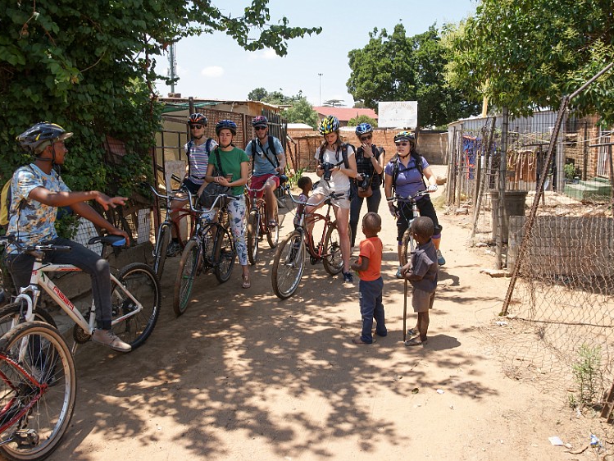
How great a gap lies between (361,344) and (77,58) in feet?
13.7

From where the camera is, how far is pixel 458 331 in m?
5.55

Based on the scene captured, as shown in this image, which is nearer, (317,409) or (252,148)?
(317,409)

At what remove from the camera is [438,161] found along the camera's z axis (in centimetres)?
3651

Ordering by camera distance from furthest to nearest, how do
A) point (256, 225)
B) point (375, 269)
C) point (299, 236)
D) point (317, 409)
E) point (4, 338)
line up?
point (256, 225)
point (299, 236)
point (375, 269)
point (317, 409)
point (4, 338)

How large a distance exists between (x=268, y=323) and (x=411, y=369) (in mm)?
1794

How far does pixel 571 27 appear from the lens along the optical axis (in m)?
7.17

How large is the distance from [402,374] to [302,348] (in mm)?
1065

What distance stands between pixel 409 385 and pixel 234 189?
3.50 meters

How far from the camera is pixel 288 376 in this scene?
467 centimetres

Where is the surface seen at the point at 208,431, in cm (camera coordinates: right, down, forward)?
(-69, 140, 381)

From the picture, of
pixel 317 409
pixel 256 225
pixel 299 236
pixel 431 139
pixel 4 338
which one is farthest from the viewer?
pixel 431 139

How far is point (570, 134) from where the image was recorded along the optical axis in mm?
16637

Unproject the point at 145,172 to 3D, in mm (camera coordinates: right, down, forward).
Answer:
(-2201, -788, 7479)

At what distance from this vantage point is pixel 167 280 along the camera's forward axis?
7.58 meters

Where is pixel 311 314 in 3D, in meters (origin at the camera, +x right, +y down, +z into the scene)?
(0.05, 0.95, 6.18)

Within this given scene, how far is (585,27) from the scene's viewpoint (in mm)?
7222

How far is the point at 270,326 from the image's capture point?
230 inches

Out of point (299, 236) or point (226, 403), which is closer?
point (226, 403)

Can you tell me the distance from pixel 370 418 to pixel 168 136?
9125mm

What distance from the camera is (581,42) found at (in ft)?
23.3

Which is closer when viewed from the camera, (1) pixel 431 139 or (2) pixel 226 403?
(2) pixel 226 403

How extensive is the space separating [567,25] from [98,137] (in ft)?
20.4
